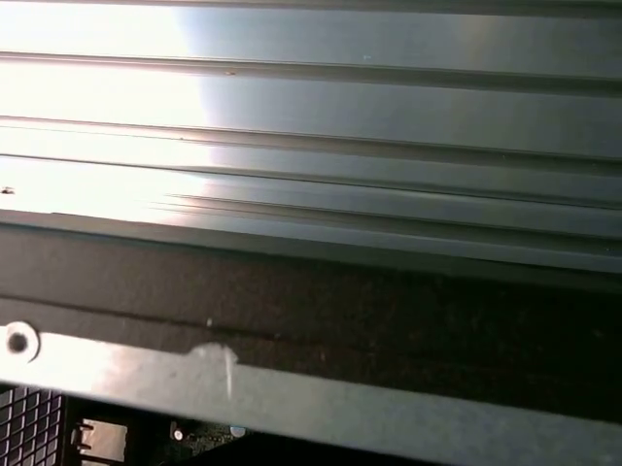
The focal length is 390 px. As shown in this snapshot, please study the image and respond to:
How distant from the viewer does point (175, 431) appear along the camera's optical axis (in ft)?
0.65

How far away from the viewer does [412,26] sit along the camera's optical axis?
7.16 inches

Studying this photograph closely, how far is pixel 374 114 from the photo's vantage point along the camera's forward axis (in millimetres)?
190

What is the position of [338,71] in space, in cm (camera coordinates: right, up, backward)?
(1.5, 8.4, -19.1)

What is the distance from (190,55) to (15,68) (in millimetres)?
107

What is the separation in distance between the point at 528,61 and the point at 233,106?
14.4 cm

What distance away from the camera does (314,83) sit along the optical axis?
0.636 feet

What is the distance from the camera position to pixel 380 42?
0.18 metres

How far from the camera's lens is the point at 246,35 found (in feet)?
0.64

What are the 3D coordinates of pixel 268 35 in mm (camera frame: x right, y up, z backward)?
(-20, 103, -192)

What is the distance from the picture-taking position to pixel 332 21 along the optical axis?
18.7 cm

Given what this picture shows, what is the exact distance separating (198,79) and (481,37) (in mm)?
141

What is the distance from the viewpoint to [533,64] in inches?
7.00

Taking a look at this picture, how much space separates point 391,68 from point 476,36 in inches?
1.63

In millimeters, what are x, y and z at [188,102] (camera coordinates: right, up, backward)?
(-64, 73, -203)

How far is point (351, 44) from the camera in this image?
18.6cm

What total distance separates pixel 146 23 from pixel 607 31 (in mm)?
224

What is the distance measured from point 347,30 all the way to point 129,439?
0.22m
